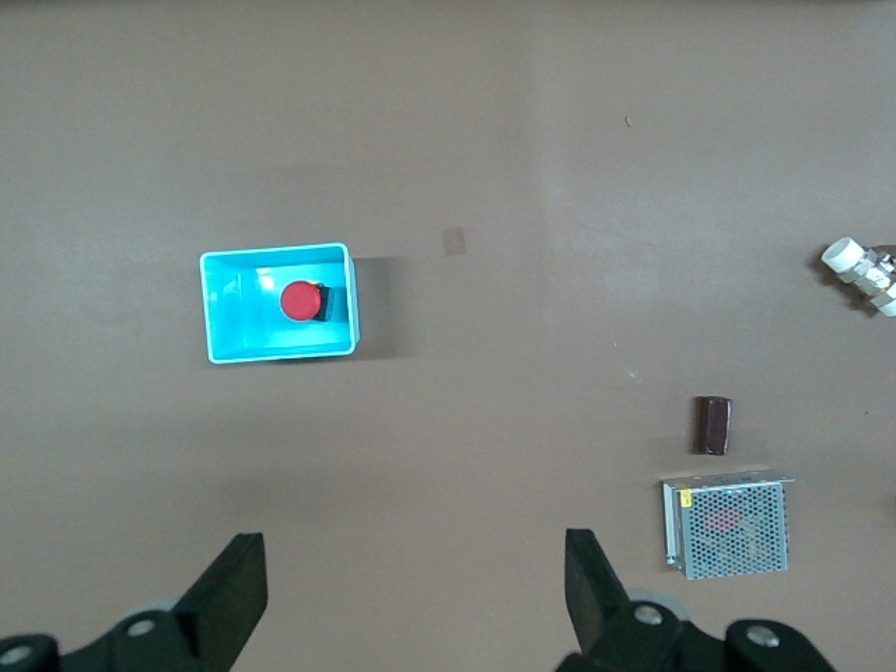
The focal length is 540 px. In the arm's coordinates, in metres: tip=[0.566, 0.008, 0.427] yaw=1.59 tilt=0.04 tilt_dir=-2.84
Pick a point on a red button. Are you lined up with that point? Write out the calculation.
Red button: pixel (300, 300)
Where the gripper would land: (448, 377)
Gap right in the image ~ -0.138 m
Gap up in the image ~ 0.087 m
Image right, in the arm's axes = (cos(yaw), sin(yaw)) = (cos(1.59), sin(1.59)) = (-0.019, 1.000)
Image up, in the arm's axes = (-sin(yaw), cos(yaw)) = (-1.000, -0.019)
Move = gap right * image right + gap up * image up = -0.138 * (-0.019, 1.000) + 0.087 * (-1.000, -0.019) = (-0.084, -0.140) m
New position = tip + move = (0.566, 0.008) + (-0.084, -0.140) = (0.482, -0.132) m
Distance to move = sqrt((-0.084)**2 + (-0.140)**2) = 0.163 m
Lined up (within 0.02 m)? 0.163 >= 0.02, so no
